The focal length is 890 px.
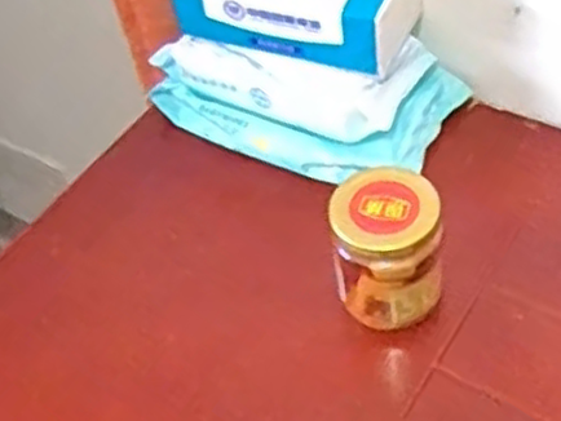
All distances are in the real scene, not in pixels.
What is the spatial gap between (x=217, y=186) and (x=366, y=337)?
0.587ft

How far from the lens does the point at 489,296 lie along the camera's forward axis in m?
0.582

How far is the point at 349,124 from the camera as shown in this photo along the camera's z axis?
2.095 ft

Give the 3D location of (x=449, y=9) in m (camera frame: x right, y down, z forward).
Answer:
(0.125, -0.149, 0.650)

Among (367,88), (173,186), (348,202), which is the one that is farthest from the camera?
(173,186)

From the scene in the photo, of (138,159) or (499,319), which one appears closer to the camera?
(499,319)

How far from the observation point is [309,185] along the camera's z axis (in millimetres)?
679

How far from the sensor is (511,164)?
0.650 m

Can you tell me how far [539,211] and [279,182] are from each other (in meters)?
0.196

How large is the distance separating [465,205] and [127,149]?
0.276 metres

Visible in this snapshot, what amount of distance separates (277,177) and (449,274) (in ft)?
0.555

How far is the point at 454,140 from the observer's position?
665mm

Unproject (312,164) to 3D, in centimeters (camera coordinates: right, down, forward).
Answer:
(2.3, -3.4, 65.5)

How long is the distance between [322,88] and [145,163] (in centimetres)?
15.9

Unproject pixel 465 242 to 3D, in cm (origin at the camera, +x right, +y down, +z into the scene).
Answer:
(12.5, 2.1, 59.7)

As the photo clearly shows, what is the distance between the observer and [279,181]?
68.9cm

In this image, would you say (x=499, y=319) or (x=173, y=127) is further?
(x=173, y=127)

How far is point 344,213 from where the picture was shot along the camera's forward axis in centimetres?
52.5

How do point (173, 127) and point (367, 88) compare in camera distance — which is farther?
point (173, 127)

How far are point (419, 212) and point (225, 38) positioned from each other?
226mm

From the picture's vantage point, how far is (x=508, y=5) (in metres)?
0.616

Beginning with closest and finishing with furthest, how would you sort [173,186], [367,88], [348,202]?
[348,202] < [367,88] < [173,186]

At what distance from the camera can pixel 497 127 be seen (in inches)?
27.03
